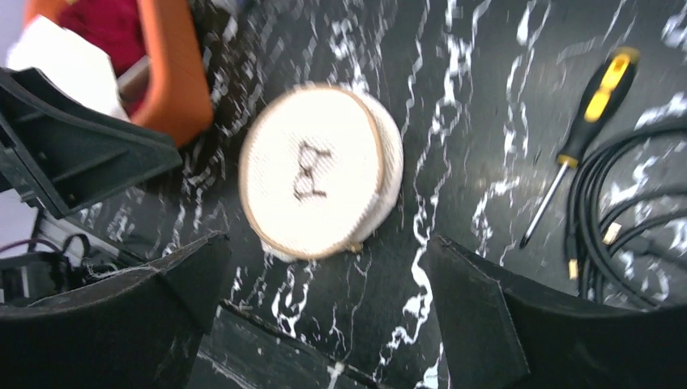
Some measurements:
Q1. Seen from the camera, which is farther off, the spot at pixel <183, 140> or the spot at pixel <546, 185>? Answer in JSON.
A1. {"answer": "spot at pixel <183, 140>"}

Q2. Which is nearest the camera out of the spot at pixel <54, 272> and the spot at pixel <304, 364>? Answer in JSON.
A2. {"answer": "spot at pixel <304, 364>"}

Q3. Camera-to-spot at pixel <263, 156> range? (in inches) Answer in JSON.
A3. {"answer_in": 14.2}

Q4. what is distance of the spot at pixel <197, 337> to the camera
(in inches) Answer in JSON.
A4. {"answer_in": 4.6}

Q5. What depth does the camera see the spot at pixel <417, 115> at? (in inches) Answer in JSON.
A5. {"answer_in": 13.2}

